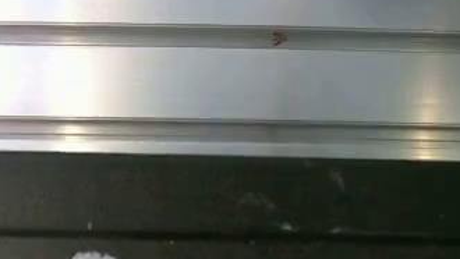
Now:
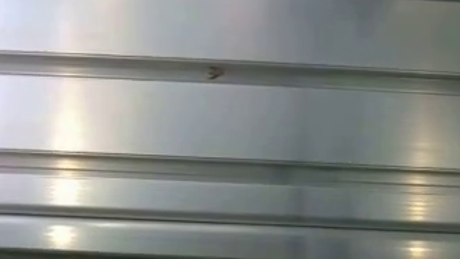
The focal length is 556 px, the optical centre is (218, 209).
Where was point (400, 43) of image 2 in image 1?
[456, 6]
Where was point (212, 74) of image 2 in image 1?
[276, 40]
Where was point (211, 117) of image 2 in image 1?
[277, 82]
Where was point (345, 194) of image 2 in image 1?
[405, 151]
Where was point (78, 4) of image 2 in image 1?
out of view
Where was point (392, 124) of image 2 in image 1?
[448, 84]
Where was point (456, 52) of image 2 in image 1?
out of view
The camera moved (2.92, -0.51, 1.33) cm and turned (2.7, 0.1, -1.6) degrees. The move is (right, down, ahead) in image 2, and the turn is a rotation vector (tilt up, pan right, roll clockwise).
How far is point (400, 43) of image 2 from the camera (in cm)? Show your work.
In image 1: (456, 6)
Lens distortion: small
Without the rotation = (456, 6) rotated by (-2.7, -0.1, 1.6) degrees = (456, 42)
Shift in x = 456 - 400 = 56 px
Pixels from centre = 456 - 218 = 238 px
Depth = (focal length * move right - pixels from centre * move ahead) / shift = (556 * 2.92 - 238 * 1.33) / 56 = (1623.52 - 316.54) / 56 = 1306.98 / 56 = 23.3 cm
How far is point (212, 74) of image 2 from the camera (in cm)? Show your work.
In image 1: (276, 40)
Lens distortion: small
Without the rotation = (276, 40) rotated by (-2.7, -0.1, 1.6) degrees = (279, 70)
Shift in x = 279 - 212 = 67 px
Pixels from centre = 279 - 218 = 61 px
Depth = (focal length * move right - pixels from centre * move ahead) / shift = (556 * 2.92 - 61 * 1.33) / 67 = (1623.52 - 81.13) / 67 = 1542.39 / 67 = 23.0 cm
